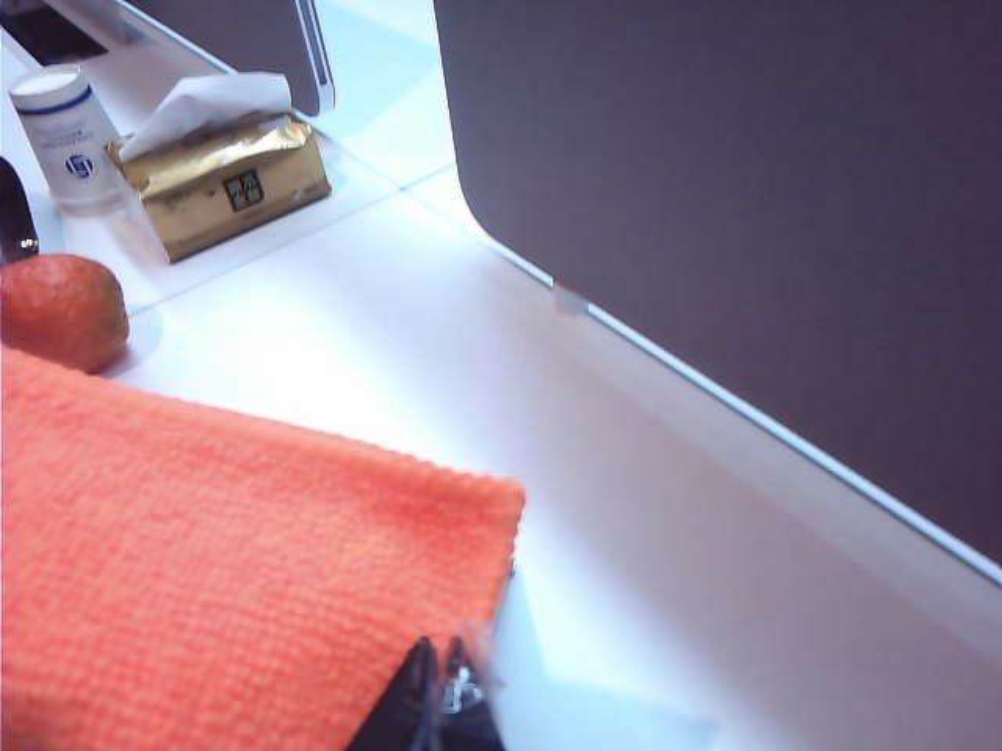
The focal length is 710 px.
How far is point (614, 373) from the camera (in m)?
0.419
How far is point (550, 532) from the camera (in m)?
0.346
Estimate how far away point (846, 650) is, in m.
0.297
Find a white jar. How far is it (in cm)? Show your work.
Position in the image: (68, 125)
Opposite edges: (36, 153), (109, 122)
Span in the image = sqrt((109 - 36)**2 + (153 - 122)**2) = 79 px
Real span ~ 5.9 cm
Depth = focal length * real span / span in the image = 710 * 5.9 / 79 = 53.0 cm
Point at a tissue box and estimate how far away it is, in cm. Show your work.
Position in the image: (213, 186)
Opposite edges: (143, 201), (310, 129)
Span in the image = sqrt((310 - 143)**2 + (201 - 129)**2) = 182 px
Real span ~ 13.0 cm
Depth = focal length * real span / span in the image = 710 * 13.0 / 182 = 50.7 cm
